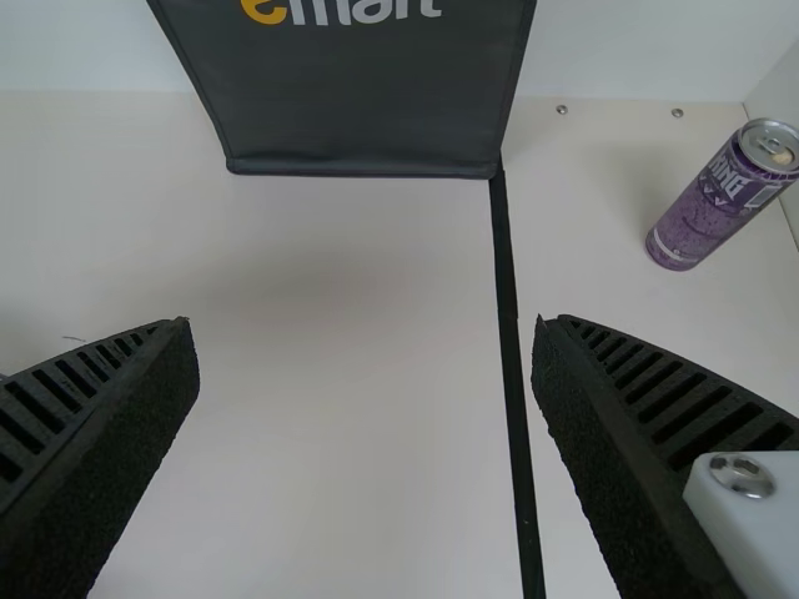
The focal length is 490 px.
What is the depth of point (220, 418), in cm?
42.6
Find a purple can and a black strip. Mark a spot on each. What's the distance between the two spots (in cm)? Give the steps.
Purple can: at (755, 165), depth ≈ 36.2 cm
Black strip: at (528, 537), depth ≈ 38.9 cm
Offset in the image plane ≈ 33.3 cm
Depth offset = 38.9 - 36.2 = 2.7 cm
Straight-line distance = √(offset in the image plane² + depth offset²) = √(33.3² + 2.7²) = 33.4 cm
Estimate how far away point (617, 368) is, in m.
0.094
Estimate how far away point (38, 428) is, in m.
0.074
